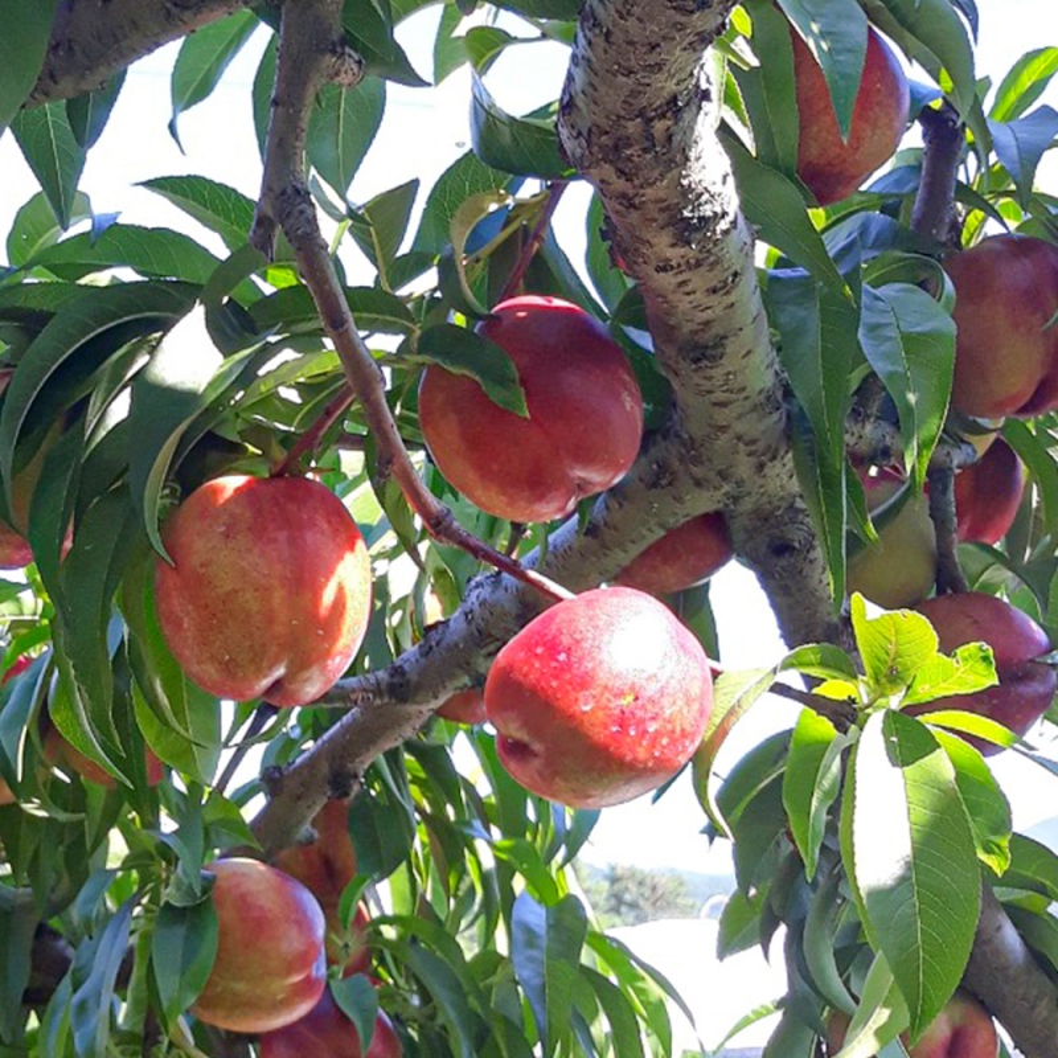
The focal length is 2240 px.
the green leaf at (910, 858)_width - 3.8 centimetres
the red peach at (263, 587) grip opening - 7.0 centimetres
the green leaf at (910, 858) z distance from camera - 66.7 centimetres
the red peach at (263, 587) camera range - 72.5 centimetres
